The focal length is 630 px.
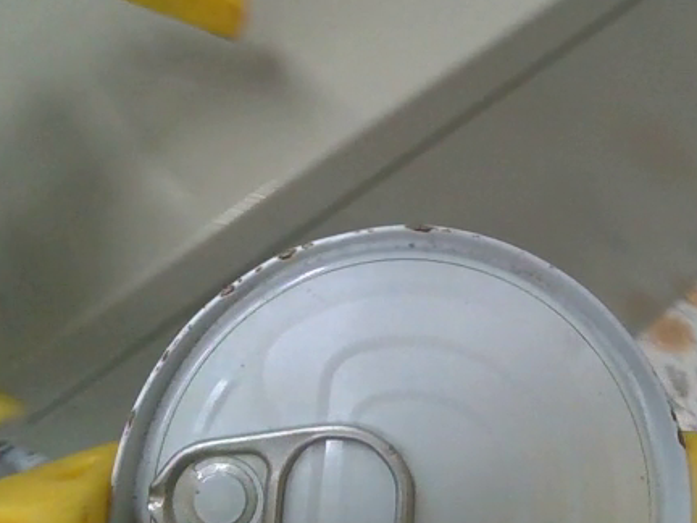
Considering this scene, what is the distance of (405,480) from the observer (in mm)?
82

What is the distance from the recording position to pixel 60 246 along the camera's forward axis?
168mm

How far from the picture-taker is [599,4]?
0.18 metres

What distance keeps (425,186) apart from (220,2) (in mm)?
79

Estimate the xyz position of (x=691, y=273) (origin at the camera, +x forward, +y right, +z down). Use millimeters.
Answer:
(436, 247, 9)

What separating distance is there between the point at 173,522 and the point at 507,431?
1.76 inches

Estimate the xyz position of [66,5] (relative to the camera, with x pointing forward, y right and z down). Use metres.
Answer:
(0.233, -0.103, -0.094)

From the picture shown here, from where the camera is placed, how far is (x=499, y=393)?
8.4 cm

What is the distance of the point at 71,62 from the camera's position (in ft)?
0.70

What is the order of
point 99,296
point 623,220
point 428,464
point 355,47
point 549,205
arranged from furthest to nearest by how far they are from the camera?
1. point 623,220
2. point 549,205
3. point 355,47
4. point 99,296
5. point 428,464

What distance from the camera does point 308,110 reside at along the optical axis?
0.17m

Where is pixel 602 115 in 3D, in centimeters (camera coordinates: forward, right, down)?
(22.0, 9.2, -5.3)

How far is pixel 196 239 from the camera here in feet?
0.52

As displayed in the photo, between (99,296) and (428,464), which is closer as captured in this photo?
(428,464)

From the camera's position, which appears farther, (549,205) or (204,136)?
(549,205)

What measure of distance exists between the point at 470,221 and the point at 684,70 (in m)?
0.11

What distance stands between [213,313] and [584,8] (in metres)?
0.15

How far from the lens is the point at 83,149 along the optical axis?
0.19 metres

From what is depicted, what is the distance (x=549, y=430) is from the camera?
8.2 cm

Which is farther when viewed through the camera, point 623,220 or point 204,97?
point 623,220

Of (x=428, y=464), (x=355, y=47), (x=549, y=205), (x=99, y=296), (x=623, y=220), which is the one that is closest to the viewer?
(x=428, y=464)

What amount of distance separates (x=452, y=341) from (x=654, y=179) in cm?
24.4

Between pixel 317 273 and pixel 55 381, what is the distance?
10.3 cm
